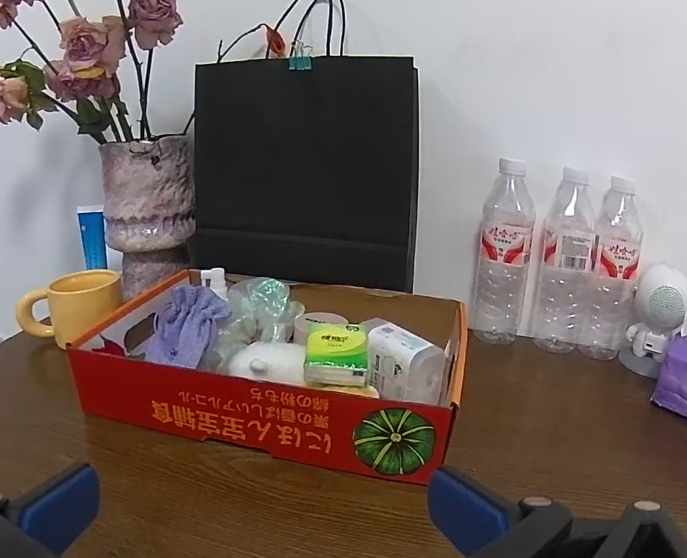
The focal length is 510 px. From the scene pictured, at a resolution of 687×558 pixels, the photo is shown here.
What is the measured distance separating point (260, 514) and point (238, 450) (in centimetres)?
7.8

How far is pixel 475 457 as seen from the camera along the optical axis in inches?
15.37

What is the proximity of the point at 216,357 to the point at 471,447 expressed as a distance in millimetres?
238

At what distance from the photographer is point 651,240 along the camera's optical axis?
1.863 feet

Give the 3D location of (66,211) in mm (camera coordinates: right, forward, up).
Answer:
(-469, 773, 130)

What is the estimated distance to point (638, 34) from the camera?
0.501 meters

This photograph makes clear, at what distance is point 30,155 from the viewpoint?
0.760m

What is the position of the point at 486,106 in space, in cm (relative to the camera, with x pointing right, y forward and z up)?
(17.9, 58.3, 21.5)

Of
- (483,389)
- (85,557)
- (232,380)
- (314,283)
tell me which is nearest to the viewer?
(85,557)

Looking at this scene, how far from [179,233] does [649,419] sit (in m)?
0.601

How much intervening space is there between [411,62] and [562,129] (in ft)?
0.722

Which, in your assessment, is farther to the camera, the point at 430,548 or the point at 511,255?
the point at 511,255

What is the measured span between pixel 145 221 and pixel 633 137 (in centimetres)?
62.6

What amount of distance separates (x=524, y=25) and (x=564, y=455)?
483 millimetres

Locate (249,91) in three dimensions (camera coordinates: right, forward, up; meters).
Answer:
(-0.097, 0.530, 0.211)

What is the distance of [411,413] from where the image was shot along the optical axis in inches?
13.06

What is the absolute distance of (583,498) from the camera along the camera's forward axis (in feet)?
1.108

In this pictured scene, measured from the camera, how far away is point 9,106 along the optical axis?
0.475 metres

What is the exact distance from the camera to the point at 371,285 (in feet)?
1.818

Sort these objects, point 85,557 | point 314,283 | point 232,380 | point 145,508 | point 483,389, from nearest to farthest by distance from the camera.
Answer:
point 85,557
point 145,508
point 232,380
point 483,389
point 314,283

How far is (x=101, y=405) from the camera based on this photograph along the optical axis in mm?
401

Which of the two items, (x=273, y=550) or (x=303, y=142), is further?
(x=303, y=142)
